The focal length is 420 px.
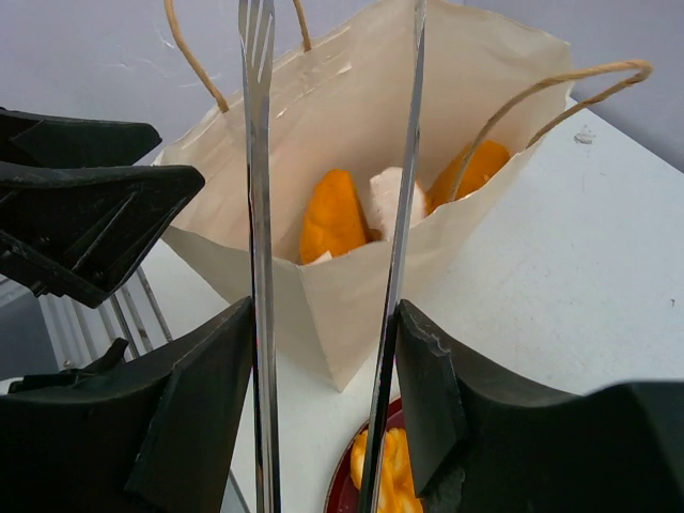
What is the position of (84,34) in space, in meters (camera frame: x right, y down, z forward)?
(-0.278, -0.246, 0.447)

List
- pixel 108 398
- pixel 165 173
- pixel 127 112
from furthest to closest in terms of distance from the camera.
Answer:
pixel 127 112 > pixel 165 173 > pixel 108 398

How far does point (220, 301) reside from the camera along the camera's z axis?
0.557 meters

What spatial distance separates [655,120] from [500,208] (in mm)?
247

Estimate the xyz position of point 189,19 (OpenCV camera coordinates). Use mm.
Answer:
(-182, -290, 495)

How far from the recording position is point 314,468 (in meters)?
0.449

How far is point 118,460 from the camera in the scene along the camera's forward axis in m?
0.061

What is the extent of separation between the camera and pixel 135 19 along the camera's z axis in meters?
0.462

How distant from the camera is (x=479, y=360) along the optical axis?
0.091 meters

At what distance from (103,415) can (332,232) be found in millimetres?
331

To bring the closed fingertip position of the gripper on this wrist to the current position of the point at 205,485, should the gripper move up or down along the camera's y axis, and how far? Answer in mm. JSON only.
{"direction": "down", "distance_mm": 36}

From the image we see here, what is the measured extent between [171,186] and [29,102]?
1.260 ft

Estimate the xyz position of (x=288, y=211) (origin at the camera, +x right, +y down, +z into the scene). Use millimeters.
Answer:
(-51, -48, 391)

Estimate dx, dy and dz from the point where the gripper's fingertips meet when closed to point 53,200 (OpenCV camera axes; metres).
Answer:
(-0.120, -0.044, 0.032)

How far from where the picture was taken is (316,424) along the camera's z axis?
0.470 metres

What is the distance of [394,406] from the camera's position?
1.474 feet

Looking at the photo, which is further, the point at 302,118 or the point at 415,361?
the point at 302,118

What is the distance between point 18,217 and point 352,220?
10.46 inches

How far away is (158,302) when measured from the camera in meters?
0.571

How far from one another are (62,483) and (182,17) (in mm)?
559

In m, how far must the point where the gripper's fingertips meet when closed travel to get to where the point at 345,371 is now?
0.299

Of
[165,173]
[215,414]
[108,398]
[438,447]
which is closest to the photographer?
[108,398]

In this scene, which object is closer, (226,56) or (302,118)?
(302,118)

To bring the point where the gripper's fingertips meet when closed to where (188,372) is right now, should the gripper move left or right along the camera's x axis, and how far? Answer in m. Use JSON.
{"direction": "left", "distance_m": 0.026}

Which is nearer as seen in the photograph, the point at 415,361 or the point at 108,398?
the point at 108,398

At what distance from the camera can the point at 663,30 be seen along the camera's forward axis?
0.505 metres

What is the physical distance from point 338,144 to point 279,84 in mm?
99
